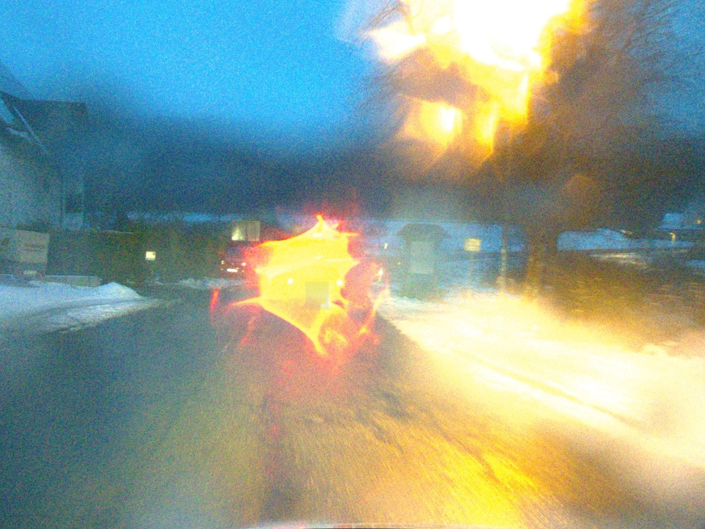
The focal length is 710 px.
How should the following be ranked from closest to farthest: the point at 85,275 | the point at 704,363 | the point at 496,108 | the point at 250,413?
1. the point at 250,413
2. the point at 704,363
3. the point at 496,108
4. the point at 85,275

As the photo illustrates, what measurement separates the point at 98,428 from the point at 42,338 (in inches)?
300

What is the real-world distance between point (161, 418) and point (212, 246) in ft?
98.7

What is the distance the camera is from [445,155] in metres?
18.7

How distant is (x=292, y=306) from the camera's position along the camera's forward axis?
59.1 ft

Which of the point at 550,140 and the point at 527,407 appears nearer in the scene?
the point at 527,407

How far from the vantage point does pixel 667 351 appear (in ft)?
33.7

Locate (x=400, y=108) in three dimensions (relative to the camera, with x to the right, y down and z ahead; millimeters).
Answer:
(1180, -3649, 17446)

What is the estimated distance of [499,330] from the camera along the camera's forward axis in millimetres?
14311

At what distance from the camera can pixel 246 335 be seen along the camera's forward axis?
592 inches

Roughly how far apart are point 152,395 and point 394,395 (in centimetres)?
277

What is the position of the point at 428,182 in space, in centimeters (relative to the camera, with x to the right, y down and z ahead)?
(227, -235, 2134)

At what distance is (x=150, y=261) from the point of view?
93.0 ft

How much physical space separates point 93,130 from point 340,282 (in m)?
25.2

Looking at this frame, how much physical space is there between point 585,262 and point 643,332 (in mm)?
3439

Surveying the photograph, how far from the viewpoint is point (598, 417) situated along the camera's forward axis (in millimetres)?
7195

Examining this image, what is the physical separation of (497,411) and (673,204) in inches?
541

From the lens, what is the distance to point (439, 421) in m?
6.89

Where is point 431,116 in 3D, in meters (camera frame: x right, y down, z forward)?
(1.82, -3.26, 16.42)

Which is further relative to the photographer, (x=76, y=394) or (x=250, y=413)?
(x=76, y=394)

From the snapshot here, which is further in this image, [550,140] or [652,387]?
[550,140]

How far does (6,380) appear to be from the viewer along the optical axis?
29.3 ft

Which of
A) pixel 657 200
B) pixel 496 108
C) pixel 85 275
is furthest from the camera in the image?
pixel 85 275
